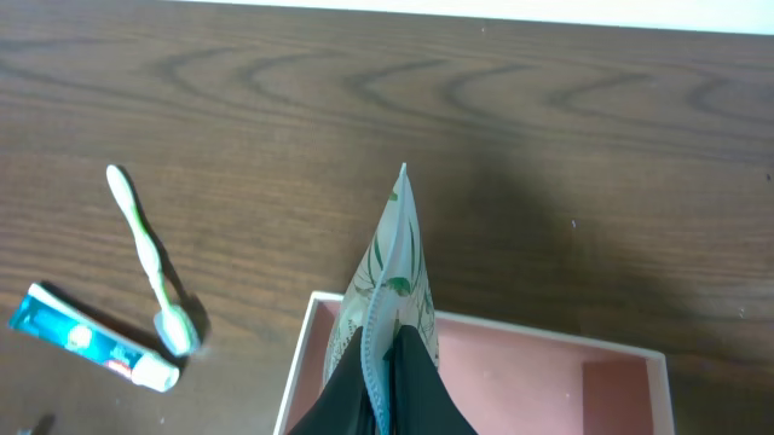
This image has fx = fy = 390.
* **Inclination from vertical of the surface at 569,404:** 89 degrees
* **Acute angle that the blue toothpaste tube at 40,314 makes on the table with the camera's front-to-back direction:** 65 degrees
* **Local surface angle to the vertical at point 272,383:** 90 degrees
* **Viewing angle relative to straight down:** 22 degrees
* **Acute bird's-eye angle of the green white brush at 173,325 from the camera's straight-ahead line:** 35 degrees
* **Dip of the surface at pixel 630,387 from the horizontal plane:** 89 degrees
